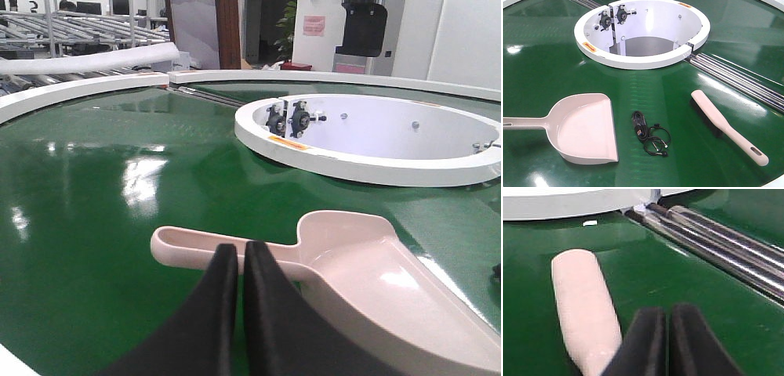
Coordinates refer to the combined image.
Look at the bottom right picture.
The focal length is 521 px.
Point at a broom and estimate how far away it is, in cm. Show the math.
Pixel: (583, 310)
Endpoints: (560, 325), (612, 308)
Size in pixels = sqrt((612 - 560)**2 + (325 - 308)**2) = 55 px
Physical size ~ 3.7 cm
Depth = focal length * physical size / size in pixels = 521 * 3.7 / 55 = 35.0 cm
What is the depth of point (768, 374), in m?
0.390
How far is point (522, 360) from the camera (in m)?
0.395
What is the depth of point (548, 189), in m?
0.638
